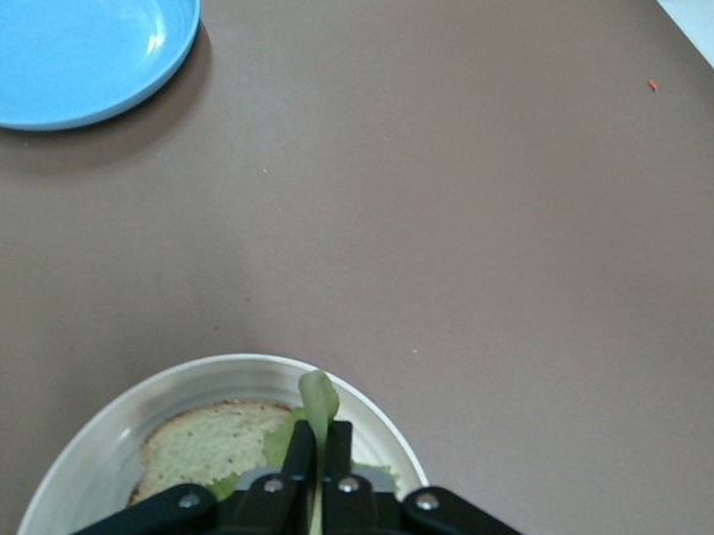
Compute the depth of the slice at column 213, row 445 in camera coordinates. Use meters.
0.242

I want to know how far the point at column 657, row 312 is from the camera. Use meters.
0.306

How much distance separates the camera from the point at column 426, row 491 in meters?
0.111

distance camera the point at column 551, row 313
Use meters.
0.301

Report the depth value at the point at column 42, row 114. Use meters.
0.319

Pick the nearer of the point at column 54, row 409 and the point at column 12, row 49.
point at column 54, row 409

